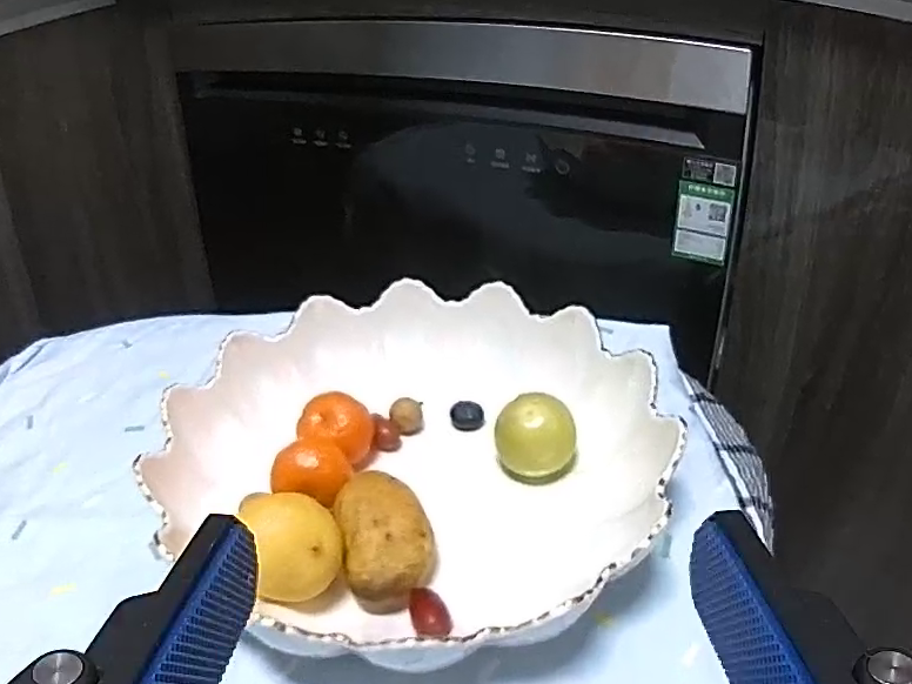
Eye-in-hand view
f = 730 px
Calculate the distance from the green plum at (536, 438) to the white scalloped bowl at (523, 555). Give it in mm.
They're about 66 mm apart.
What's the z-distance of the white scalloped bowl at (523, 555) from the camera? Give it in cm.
36.5 cm.
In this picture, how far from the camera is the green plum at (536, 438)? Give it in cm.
39.6 cm from the camera.
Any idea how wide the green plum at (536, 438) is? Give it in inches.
Around 1.8 in across.
